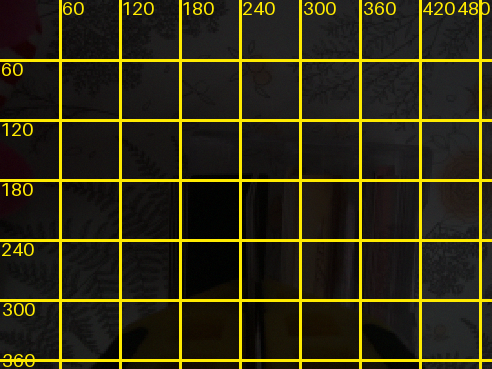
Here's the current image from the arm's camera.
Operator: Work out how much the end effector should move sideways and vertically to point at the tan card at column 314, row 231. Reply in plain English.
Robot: 0.9 in to the right and 0.2 in up should do it.
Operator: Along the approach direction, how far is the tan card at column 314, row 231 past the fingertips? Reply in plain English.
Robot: Something like 1.1 in.
